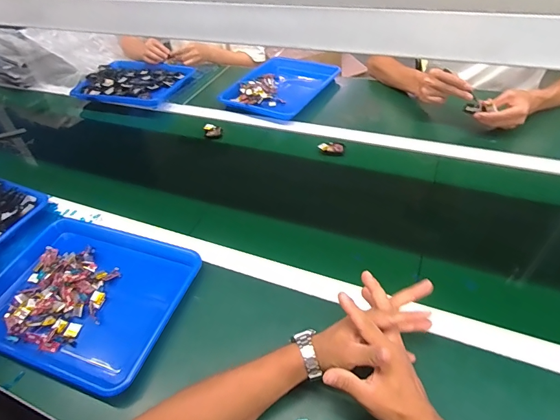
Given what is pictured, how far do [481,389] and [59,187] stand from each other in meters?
0.943

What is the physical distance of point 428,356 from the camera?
52.9cm

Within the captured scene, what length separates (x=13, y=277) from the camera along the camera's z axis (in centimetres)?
60.2

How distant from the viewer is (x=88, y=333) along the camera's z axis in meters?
0.538

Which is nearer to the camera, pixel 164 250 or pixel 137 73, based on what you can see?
pixel 164 250

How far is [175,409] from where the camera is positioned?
39.3 centimetres

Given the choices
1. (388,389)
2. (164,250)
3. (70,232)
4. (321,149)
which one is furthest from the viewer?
(321,149)

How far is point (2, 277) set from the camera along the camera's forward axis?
0.594m

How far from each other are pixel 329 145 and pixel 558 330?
0.520 meters

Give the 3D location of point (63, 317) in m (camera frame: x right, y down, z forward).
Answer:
(-0.336, 0.167, 0.546)

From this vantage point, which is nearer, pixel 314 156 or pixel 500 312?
pixel 500 312

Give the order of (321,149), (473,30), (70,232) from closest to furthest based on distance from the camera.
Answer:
1. (473,30)
2. (70,232)
3. (321,149)

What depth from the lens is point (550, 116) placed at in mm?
901

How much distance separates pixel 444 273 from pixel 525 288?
108 mm

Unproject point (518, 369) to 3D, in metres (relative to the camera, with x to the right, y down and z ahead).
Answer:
(0.298, 0.200, 0.469)

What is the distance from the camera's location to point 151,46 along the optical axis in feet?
3.560

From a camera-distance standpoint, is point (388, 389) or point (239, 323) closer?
point (388, 389)

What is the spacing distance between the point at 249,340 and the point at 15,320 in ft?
1.188

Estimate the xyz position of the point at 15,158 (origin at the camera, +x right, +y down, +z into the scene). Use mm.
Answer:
(-775, -150, 1028)

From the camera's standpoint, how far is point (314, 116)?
989mm

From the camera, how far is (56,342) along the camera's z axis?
1.702 feet

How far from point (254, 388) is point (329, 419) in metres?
0.109

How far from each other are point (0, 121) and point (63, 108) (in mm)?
250
